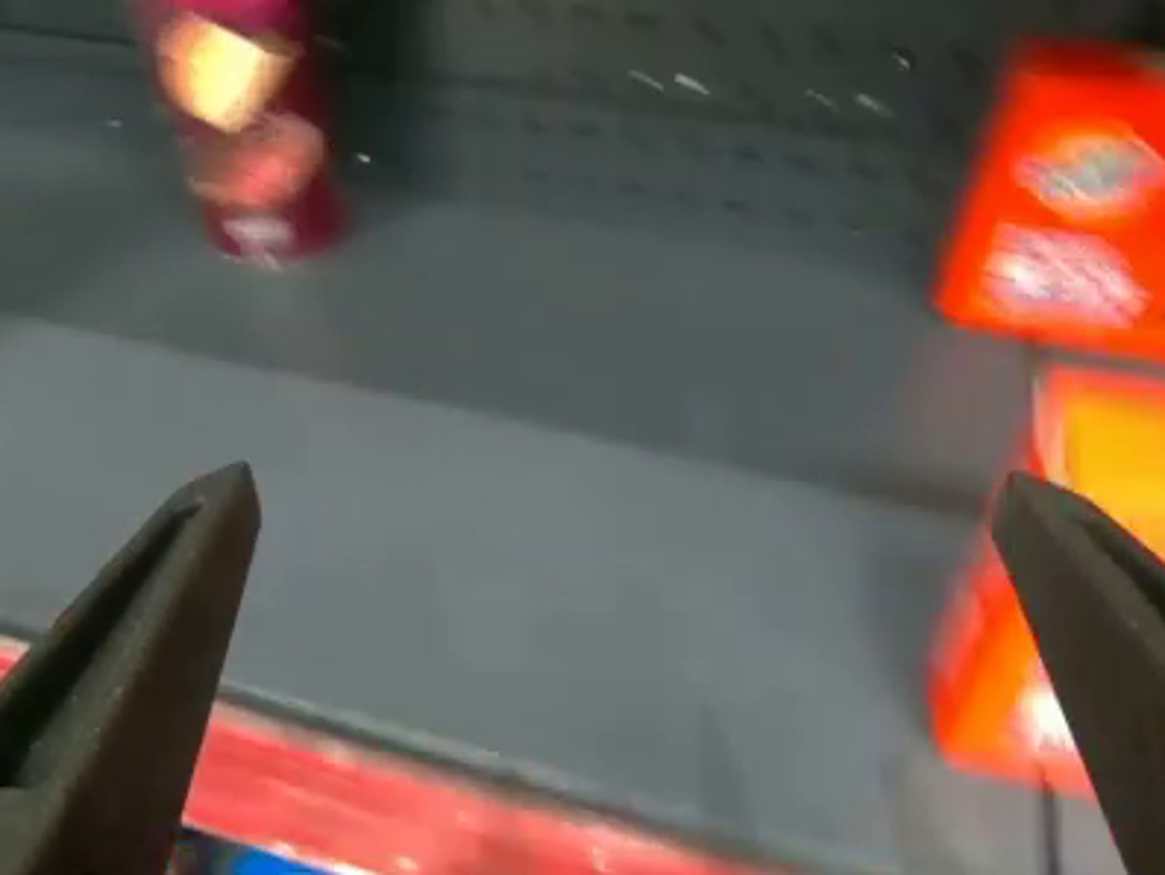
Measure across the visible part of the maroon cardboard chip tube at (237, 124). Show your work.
Real size ~ 6.2 cm
Endpoints: (181, 137), (325, 106)
Apparent size = sqrt((325 - 181)**2 + (137 - 106)**2) = 147 px
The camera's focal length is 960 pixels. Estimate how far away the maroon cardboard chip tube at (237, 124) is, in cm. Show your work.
Depth = focal length * real size / apparent size = 960 * 6.2 / 147 = 40.5 cm
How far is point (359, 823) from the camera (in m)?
0.275
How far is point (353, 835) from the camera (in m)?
0.278
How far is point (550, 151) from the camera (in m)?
0.456
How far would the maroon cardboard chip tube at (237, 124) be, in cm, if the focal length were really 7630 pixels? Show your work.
Depth = focal length * real size / apparent size = 7630 * 6.2 / 147 = 321.8 cm
